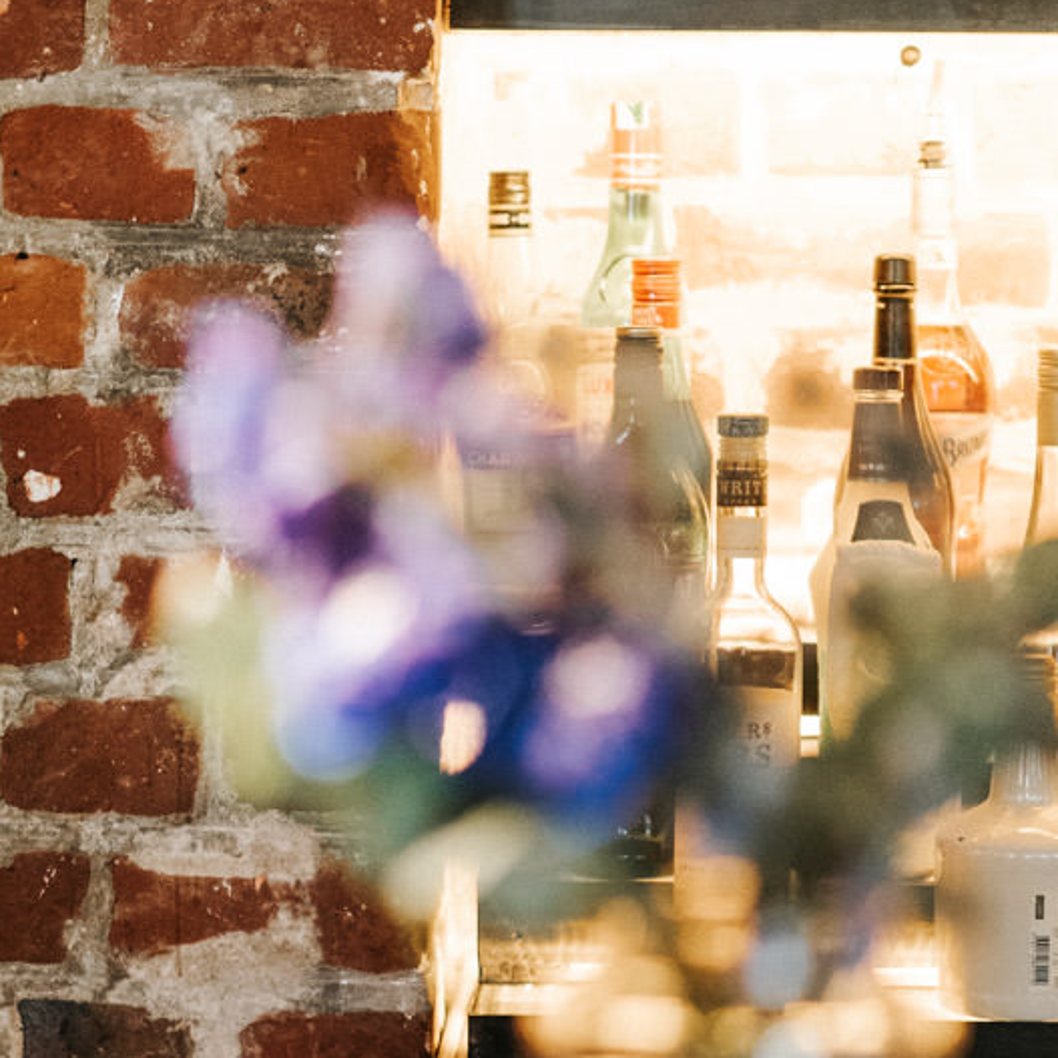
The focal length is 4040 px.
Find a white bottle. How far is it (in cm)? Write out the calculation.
Position in the image: (1024, 900)
Endpoints: (1024, 1022), (1036, 665)
Span in pixels = sqrt((1036 - 1024)**2 + (1022 - 665)**2) = 357 px
Actual span ~ 20.8 cm
Depth = focal length * actual span / span in pixels = 4040 * 20.8 / 357 = 235.4 cm
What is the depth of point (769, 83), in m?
2.708
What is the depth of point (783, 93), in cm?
270.9
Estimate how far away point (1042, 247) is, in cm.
271.1
